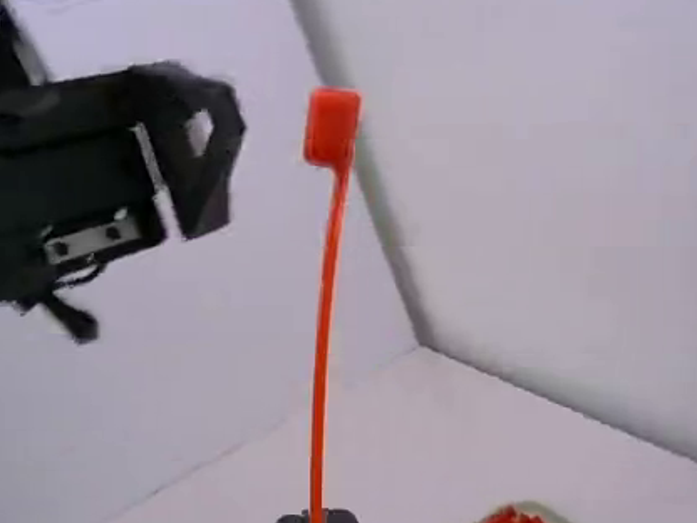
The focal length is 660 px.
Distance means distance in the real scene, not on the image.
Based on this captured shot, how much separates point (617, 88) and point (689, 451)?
34.4 cm

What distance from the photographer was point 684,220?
0.526 meters

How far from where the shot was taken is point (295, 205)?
92.1 centimetres

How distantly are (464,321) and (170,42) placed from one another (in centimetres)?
53.0

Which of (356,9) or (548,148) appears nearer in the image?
(548,148)

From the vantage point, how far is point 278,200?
911 millimetres

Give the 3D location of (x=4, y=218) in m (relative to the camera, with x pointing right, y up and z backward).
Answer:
(-0.120, 0.015, -0.224)

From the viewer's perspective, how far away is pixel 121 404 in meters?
0.841

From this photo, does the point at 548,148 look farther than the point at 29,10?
No

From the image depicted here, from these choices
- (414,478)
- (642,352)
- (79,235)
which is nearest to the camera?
(79,235)

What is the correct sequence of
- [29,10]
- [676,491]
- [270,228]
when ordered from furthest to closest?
[270,228]
[29,10]
[676,491]

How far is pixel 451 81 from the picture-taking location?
0.720m

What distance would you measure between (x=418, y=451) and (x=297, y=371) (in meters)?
0.253

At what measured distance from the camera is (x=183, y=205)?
0.241m

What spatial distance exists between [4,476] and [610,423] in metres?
0.729

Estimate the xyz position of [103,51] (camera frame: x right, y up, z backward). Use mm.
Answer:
(-301, 256, -806)

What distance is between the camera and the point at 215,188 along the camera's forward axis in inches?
8.43

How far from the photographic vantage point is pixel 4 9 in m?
0.227

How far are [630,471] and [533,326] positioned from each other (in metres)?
0.210

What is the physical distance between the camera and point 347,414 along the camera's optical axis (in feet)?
2.925

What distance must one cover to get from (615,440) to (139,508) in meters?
0.593

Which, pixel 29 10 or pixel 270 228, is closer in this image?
pixel 29 10

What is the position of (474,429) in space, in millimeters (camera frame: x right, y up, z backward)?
(145, -194, -751)
